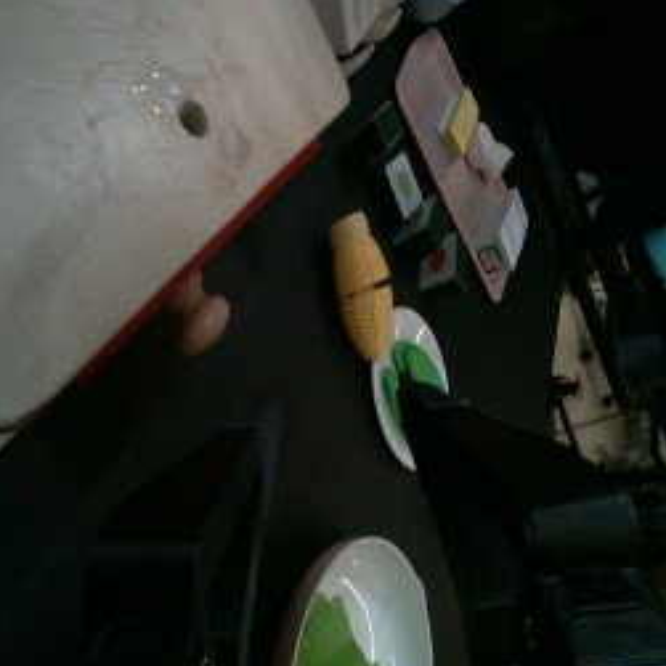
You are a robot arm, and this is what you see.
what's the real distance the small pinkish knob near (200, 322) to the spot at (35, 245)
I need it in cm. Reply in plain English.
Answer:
I'd say 7.4 cm.
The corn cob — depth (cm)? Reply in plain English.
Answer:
27.6 cm from the camera.
